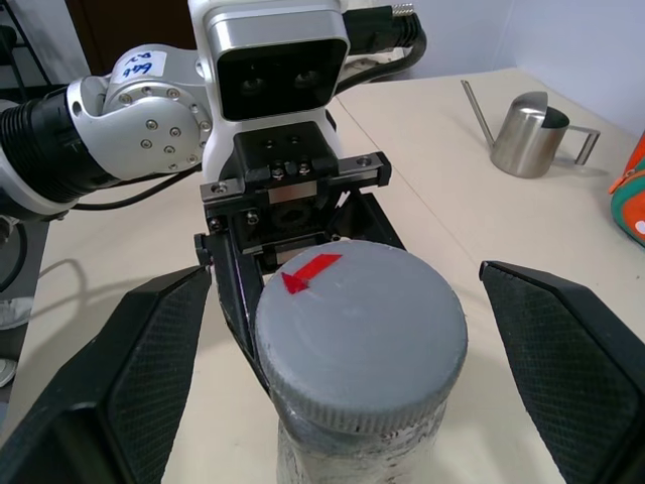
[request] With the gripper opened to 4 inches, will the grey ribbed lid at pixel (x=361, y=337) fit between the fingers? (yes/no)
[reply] yes
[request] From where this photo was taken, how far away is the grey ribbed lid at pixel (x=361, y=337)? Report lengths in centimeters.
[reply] About 8.4 centimeters from the camera.
